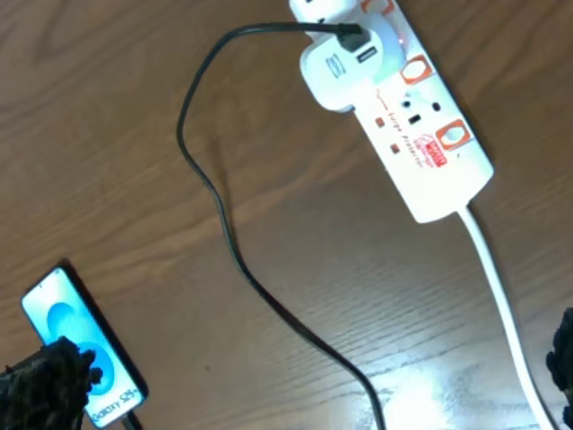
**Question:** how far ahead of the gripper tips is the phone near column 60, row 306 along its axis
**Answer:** 30.5 centimetres

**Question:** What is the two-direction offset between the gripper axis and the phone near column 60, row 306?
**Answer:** 24.3 centimetres left / 22.4 centimetres down

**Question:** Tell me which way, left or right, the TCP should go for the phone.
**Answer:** Left

